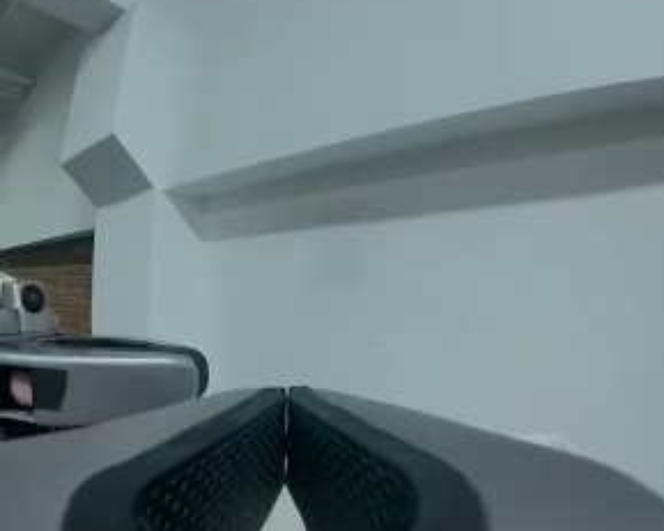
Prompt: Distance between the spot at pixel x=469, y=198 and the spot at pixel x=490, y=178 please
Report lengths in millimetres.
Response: The segment joining the spot at pixel x=469, y=198 and the spot at pixel x=490, y=178 has a length of 64 mm.

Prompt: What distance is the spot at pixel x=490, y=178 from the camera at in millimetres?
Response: The photo places the spot at pixel x=490, y=178 at a depth of 710 mm.

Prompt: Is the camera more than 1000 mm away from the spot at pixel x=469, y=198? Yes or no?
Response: No.

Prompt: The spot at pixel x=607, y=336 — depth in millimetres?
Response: The distance between the lens and the spot at pixel x=607, y=336 is 605 mm.

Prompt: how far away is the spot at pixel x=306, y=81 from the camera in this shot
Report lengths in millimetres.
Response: The camera is separated from the spot at pixel x=306, y=81 by 747 mm.

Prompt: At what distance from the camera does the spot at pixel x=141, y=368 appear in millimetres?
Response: The camera is separated from the spot at pixel x=141, y=368 by 130 mm.

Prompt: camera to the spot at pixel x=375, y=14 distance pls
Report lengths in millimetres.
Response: The spot at pixel x=375, y=14 sits 678 mm from the camera.

